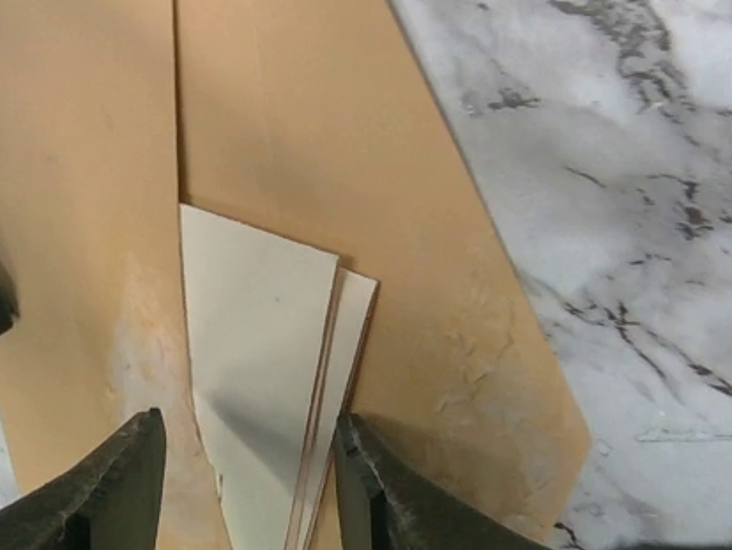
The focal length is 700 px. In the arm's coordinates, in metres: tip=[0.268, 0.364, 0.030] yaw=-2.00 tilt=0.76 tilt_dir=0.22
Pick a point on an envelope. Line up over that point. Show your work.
Envelope: pixel (216, 61)
Spot straight below the gripper: (276, 410)
Gap right in the image ~ -0.011 m
Gap up in the image ~ 0.075 m
Image right, in the arm's axes = (cos(yaw), sin(yaw)) = (cos(-2.00), sin(-2.00)) = (-0.416, -0.909)
Image up, in the arm's axes = (-sin(yaw), cos(yaw)) = (0.909, -0.416)
Move = gap right * image right + gap up * image up = -0.011 * (-0.416, -0.909) + 0.075 * (0.909, -0.416) = (0.073, -0.021) m
Goal = tip + move = (0.268, 0.364) + (0.073, -0.021) = (0.341, 0.343) m
Distance to move = sqrt(0.073**2 + (-0.021)**2) = 0.076 m
Lined up before moving (within 0.02 m)? 0.076 >= 0.02, so no
